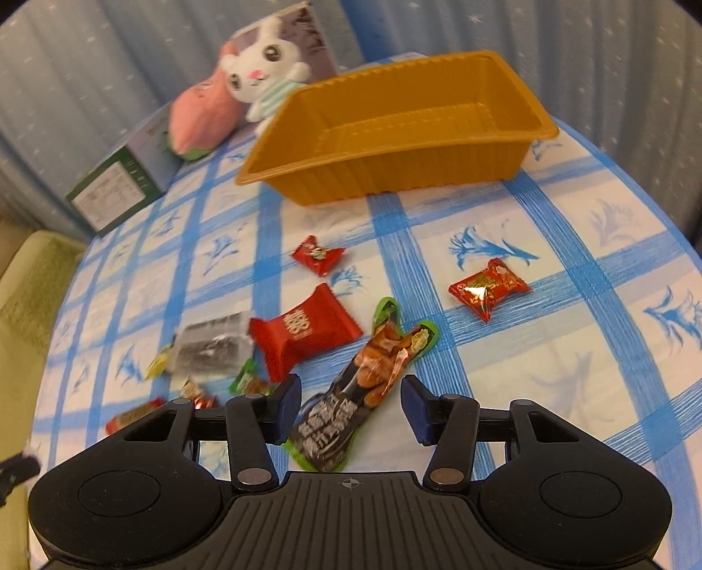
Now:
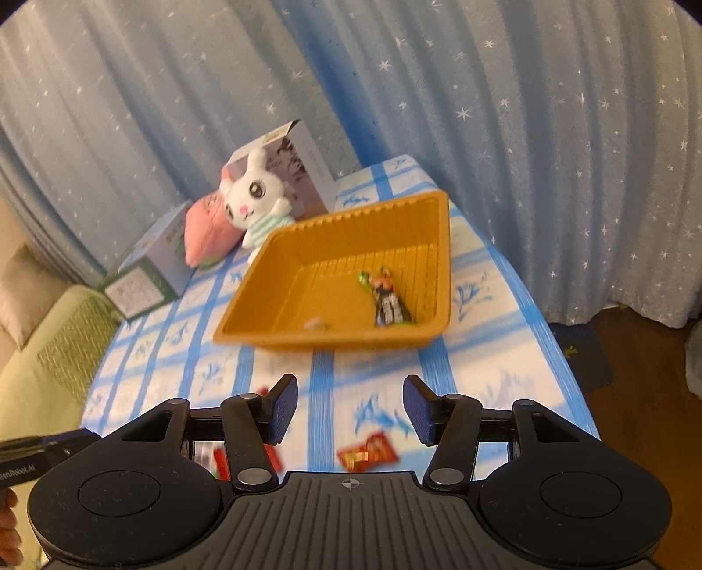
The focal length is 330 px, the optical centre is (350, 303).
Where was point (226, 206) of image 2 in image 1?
[231, 76]
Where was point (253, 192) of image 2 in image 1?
[269, 54]
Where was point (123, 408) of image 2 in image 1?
[98, 325]
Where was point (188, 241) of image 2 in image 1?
[176, 127]
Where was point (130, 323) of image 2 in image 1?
[101, 238]
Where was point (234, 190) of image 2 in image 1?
[243, 57]
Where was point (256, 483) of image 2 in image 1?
on the gripper
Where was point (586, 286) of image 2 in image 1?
hidden
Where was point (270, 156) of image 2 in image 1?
[284, 27]
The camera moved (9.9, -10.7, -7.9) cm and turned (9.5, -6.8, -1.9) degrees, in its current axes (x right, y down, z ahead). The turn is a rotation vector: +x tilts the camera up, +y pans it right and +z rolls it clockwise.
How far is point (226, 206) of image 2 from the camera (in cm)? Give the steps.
In image 1: (231, 76)
Lens distortion: too large to triangulate
Estimated depth ≈ 53.0 cm
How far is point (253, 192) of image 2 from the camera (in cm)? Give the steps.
In image 1: (269, 54)
Lens distortion: too large to triangulate
Estimated depth ≈ 49.5 cm
